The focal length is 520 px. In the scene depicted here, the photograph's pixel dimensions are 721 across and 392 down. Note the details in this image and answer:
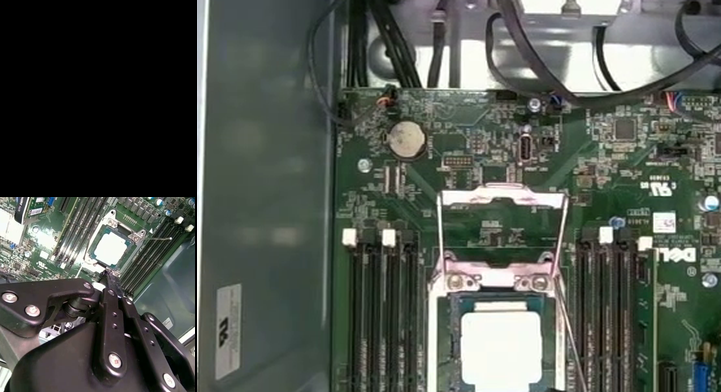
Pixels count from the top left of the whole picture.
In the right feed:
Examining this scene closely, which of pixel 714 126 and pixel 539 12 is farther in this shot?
pixel 714 126

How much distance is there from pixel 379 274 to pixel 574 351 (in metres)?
0.115

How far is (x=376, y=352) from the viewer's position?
0.284m

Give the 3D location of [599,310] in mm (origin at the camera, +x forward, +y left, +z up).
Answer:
(278, -78, -64)

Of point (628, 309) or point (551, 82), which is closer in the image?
point (551, 82)

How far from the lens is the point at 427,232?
0.952ft

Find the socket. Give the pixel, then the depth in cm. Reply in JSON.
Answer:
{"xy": [444, 286], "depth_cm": 28.4}

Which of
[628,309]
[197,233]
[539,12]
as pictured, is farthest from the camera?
[628,309]

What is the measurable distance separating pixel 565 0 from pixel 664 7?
5.09 inches

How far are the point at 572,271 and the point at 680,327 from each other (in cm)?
7.0

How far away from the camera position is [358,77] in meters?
0.313

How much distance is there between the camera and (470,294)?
0.282 metres

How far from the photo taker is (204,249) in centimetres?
14.5

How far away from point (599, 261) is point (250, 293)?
0.574 ft

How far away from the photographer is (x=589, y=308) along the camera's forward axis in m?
0.280

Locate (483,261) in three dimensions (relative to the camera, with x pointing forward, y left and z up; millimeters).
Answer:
(287, -14, -37)

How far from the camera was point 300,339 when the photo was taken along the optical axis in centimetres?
25.0

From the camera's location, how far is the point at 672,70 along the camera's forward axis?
0.994 feet
